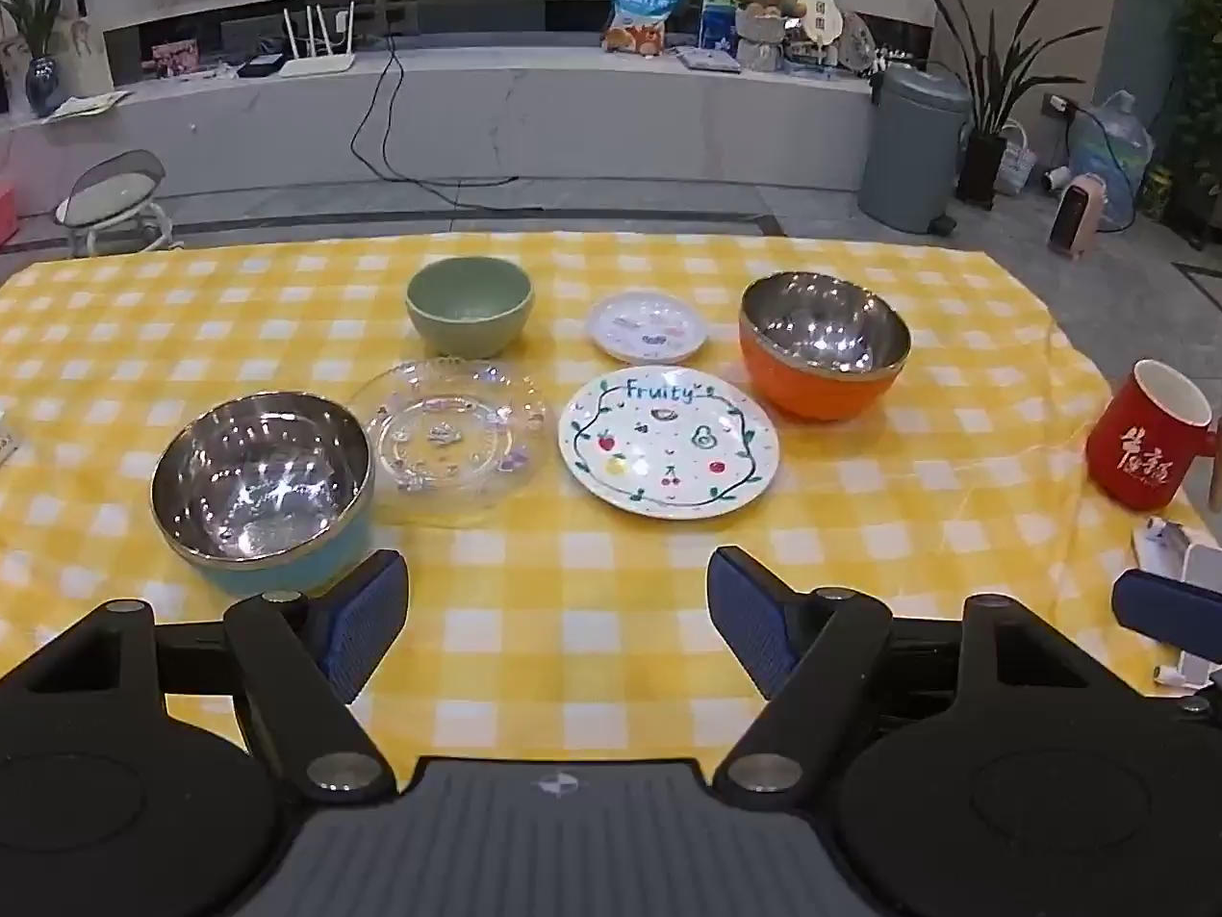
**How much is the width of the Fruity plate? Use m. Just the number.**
0.147

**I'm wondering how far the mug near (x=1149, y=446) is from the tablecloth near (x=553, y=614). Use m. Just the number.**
0.441

